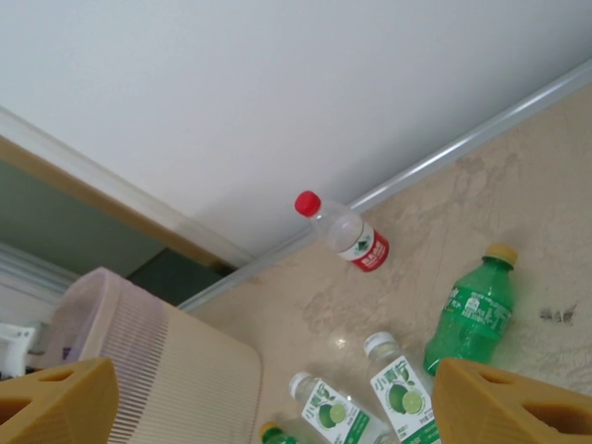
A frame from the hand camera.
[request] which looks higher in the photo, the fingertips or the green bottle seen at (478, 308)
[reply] the green bottle seen at (478, 308)
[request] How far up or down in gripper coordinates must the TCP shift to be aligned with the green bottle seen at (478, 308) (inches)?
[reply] down: 6.7
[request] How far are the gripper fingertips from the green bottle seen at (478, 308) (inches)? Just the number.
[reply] 14.4
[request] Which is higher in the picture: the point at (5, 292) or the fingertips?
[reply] the point at (5, 292)
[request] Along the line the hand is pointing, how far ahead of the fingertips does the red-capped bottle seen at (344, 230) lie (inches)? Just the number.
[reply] 15.9
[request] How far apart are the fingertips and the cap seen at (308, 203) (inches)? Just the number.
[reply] 16.1
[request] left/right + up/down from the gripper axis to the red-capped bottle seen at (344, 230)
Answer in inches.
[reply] right: 3.6, down: 6.2
